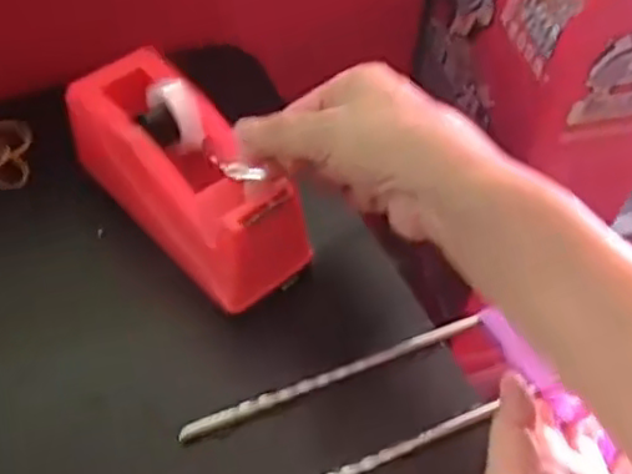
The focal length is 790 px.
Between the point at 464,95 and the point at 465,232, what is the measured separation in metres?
0.319

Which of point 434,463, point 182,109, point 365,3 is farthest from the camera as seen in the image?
point 365,3

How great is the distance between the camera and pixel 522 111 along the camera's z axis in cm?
54.3

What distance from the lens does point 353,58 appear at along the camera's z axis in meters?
0.601

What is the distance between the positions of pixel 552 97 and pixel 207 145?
0.757 ft

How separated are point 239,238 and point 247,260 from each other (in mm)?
13

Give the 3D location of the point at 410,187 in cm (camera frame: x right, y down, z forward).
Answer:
(4.0, -2.1, 34.0)

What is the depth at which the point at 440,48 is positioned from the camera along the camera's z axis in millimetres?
661

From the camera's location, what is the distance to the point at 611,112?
0.531 meters

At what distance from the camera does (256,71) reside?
0.558 meters

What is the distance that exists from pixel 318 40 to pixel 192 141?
21.1 centimetres

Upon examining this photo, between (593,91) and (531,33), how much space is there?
0.055 metres

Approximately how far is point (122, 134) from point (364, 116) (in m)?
0.146

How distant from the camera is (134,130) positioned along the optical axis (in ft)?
1.378

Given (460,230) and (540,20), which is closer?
(460,230)

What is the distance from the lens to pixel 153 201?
425 millimetres

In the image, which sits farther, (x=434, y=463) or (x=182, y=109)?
(x=182, y=109)

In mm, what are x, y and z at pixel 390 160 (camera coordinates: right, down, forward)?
(32, -33, 340)

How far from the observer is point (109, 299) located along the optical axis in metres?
0.530

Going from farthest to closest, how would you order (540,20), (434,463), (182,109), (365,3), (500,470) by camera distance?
(365,3)
(540,20)
(182,109)
(434,463)
(500,470)

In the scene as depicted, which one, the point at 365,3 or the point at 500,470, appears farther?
the point at 365,3

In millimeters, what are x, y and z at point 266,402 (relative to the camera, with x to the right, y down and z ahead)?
(-25, 81, 387)

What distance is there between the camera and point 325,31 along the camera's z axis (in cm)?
59.8
